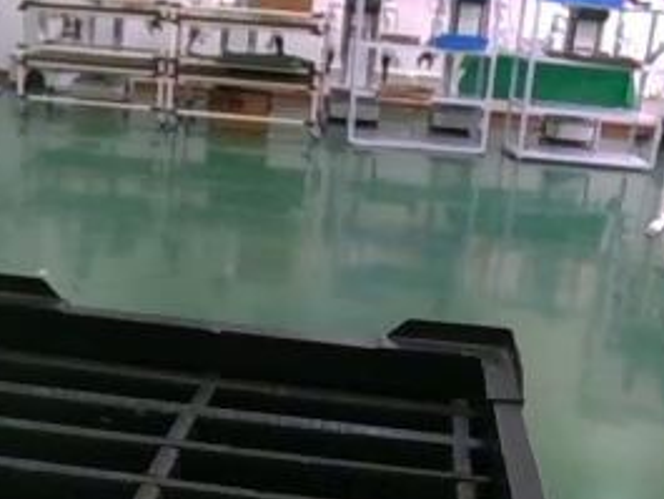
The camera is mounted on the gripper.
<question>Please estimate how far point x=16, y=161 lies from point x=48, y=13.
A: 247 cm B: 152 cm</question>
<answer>B</answer>
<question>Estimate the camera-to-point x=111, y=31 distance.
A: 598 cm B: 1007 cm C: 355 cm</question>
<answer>A</answer>
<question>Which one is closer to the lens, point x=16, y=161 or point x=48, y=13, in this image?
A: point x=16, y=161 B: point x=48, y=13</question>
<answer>A</answer>
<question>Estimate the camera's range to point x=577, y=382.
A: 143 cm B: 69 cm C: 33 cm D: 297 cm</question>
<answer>D</answer>
